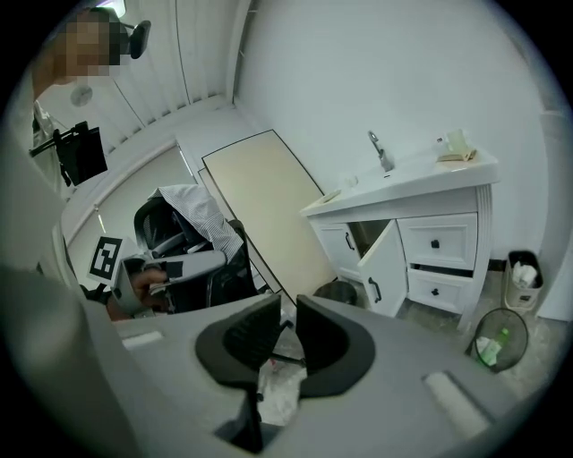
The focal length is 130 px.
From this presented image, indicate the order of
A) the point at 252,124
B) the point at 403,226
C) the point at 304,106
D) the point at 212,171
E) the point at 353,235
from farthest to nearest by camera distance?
the point at 252,124 > the point at 212,171 > the point at 304,106 > the point at 353,235 > the point at 403,226

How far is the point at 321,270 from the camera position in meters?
1.249

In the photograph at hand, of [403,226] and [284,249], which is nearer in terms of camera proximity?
[403,226]

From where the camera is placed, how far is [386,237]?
41.5 cm

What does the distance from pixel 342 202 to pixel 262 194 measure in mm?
846

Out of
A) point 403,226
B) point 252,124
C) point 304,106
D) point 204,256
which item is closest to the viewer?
point 204,256

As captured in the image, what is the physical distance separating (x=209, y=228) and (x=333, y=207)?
0.548 m

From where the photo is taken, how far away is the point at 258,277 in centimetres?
169.1

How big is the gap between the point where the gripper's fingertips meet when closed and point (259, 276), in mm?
1736

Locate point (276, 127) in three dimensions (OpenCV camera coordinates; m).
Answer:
(-0.136, -1.166, 1.373)

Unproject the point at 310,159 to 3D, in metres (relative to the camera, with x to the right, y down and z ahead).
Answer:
(0.228, -0.684, 1.281)

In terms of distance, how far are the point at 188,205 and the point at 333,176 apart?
3.793 ft

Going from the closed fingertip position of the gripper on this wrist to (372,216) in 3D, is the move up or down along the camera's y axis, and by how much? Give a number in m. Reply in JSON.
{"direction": "up", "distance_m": 0.100}

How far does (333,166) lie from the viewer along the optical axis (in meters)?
1.100

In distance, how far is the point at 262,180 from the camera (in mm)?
1274

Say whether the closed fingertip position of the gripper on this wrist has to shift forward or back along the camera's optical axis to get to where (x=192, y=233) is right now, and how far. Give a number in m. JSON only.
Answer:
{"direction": "forward", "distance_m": 0.254}

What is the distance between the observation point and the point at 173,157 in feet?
4.801

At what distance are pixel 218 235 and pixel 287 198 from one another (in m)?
0.994

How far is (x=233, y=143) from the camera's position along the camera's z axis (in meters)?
1.275

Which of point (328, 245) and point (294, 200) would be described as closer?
point (328, 245)

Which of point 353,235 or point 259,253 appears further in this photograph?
point 259,253

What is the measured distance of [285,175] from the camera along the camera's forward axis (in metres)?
1.348

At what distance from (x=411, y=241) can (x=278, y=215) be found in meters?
1.016

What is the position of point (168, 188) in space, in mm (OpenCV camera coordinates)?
(-383, -124, 343)

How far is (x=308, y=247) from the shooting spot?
1.258m

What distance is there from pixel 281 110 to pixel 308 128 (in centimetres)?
41.3

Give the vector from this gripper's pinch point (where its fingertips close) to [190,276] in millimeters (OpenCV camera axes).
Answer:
(-110, 7, 30)
